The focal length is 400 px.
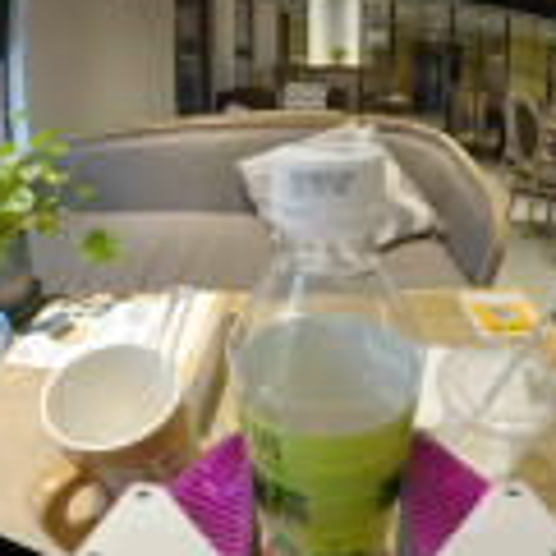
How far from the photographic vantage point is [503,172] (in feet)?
13.399

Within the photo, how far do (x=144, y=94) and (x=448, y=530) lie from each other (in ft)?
10.358

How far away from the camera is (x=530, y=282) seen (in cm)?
191.8

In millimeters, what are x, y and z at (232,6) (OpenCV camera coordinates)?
(-685, -3358, 4156)

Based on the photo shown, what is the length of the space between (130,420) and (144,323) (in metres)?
0.252

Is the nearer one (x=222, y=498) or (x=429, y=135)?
(x=222, y=498)

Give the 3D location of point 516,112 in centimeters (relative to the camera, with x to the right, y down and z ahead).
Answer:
(165.0, -118.1, 228.8)

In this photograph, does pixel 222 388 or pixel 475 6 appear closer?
pixel 222 388

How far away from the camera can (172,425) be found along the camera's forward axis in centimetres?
18.8

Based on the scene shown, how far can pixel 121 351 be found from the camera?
0.235 meters

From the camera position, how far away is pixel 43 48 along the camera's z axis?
146.2 centimetres

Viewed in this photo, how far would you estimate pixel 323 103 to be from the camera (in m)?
3.581

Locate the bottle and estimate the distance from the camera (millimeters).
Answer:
(323,406), 89 millimeters

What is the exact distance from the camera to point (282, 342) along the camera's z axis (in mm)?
91

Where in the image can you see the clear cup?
(503, 397)

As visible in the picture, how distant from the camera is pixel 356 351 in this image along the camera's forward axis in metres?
0.088

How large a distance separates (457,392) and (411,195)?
0.994 m

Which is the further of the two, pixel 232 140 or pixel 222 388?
pixel 232 140

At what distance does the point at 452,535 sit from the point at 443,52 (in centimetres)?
643.1
